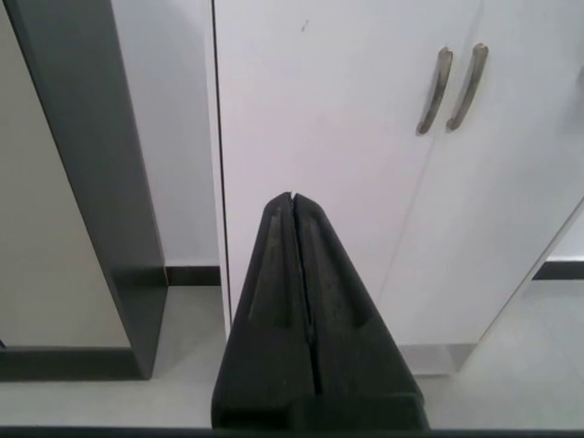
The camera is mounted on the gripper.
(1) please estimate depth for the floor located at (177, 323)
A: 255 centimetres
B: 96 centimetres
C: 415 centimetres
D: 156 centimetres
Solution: B
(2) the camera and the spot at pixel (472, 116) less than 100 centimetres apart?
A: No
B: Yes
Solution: B
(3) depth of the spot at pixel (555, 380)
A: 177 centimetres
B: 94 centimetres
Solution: B
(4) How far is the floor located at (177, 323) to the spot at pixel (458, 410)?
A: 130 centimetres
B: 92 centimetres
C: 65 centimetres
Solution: C
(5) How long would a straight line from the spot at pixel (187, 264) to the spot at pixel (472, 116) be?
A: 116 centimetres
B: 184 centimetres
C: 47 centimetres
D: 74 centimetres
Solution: D
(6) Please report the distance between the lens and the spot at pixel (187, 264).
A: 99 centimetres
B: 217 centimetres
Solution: A
